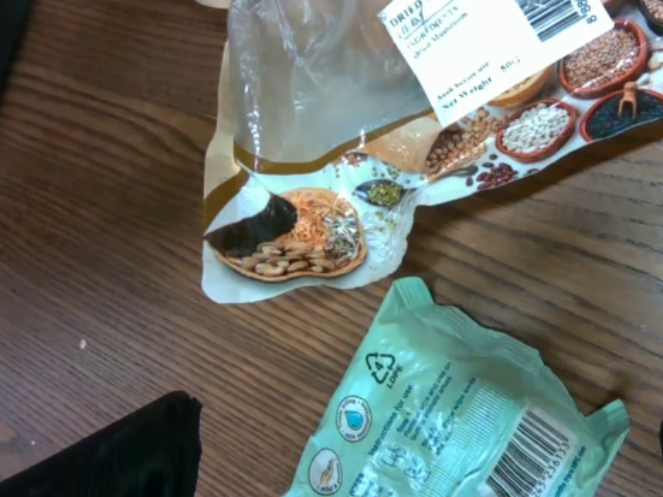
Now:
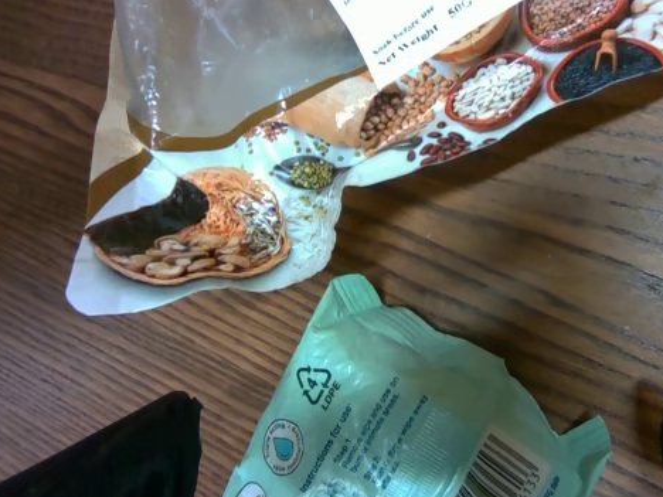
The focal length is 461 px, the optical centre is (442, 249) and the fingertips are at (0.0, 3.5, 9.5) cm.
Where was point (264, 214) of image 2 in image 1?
[346, 226]
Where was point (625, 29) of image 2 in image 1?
[643, 81]
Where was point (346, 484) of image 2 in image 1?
[407, 450]
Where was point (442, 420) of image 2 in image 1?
[488, 398]
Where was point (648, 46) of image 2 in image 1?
[661, 96]
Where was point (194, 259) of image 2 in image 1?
[291, 262]
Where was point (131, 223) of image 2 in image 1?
[237, 231]
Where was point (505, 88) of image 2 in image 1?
[544, 127]
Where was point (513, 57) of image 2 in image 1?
[551, 102]
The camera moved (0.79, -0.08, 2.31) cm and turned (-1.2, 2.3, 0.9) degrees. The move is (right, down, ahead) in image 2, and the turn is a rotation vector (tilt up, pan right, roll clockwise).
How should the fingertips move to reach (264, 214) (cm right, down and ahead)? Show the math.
Same point in image 1: (346, 226)
Lens distortion: small
With the camera's turn undone = (346, 226) rotated by (1.2, -2.3, -0.9) degrees = (326, 218)
Disparity in x = 326 - 264 = 62 px
Pixels from centre = 326 - 442 = -116 px
Depth = (focal length × move right - pixels from centre × move ahead) / disparity = (461 × 0.79 - (-116) × 2.31) / 62 = (364.19 - (-267.96)) / 62 = 632.15 / 62 = 10.2 cm
Right of the camera = (x - centre x) × depth / focal length = (264 - 442) × 10.2 / 461 = -3.9 cm
Down from the camera = (y - centre y) × depth / focal length = (214 - 249) × 10.2 / 461 = -0.8 cm
From the fingertips = (right, down, depth) - fingertips = (-3.9, -0.8, 10.2) - (0.0, 3.5, 9.5) = (-3.9, -4.3, 0.7) cm
Would closing now pinch that exact spot? no
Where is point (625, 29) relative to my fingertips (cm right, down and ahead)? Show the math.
Same point in image 1: (643, 81)
Lens distortion: small
With the camera's turn undone = (643, 81) rotated by (1.2, -2.3, -0.9) degrees = (620, 70)
Disparity in y = 70 - 29 = 41 px
Pixels from centre = 70 - 249 = -179 px
Depth = (focal length × move down - pixels from centre × move ahead) / disparity = (461 × (-0.08) - (-179) × 2.31) / 41 = (-36.88 - (-413.49)) / 41 = 376.61 / 41 = 9.2 cm
Right of the camera = (x - centre x) × depth / focal length = (625 - 442) × 9.2 / 461 = 3.7 cm
Down from the camera = (y - centre y) × depth / focal length = (29 - 249) × 9.2 / 461 = -4.4 cm
From the fingertips = (right, down, depth) - fingertips = (3.7, -4.4, 9.2) - (0.0, 3.5, 9.5) = (3.7, -7.9, -0.3) cm
Would closing now pinch that exact spot? no
